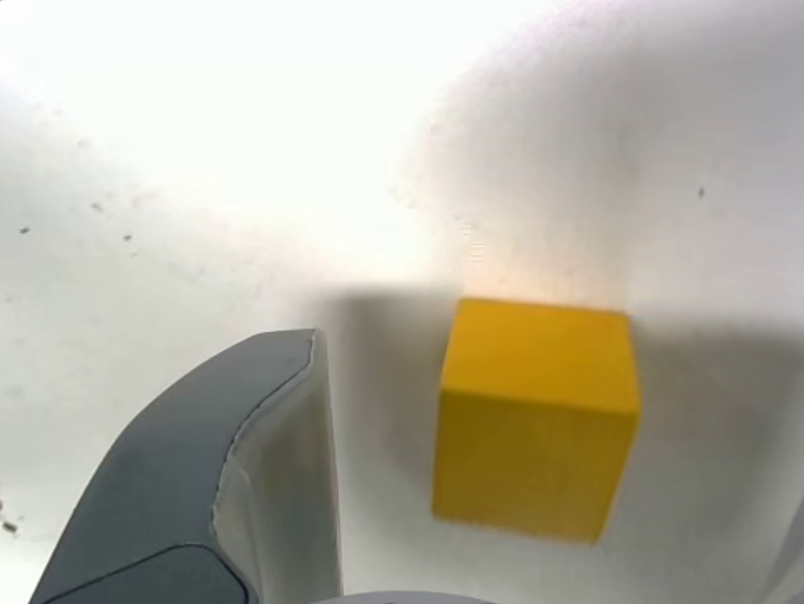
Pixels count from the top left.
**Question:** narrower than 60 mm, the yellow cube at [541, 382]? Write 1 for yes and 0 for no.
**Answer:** 1

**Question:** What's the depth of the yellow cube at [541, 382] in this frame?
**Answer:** 136 mm

